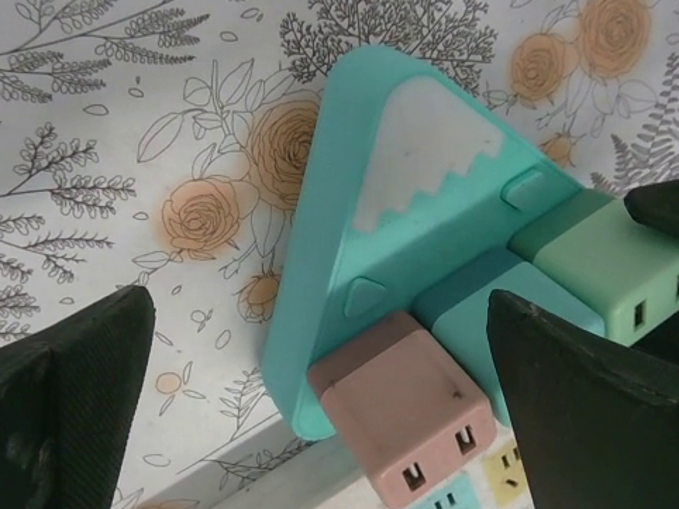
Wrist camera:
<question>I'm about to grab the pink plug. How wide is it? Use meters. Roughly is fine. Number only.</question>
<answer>0.04</answer>
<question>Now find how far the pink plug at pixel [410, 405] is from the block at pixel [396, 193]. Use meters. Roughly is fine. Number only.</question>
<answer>0.06</answer>
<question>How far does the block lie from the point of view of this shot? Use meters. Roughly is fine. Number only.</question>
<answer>0.17</answer>
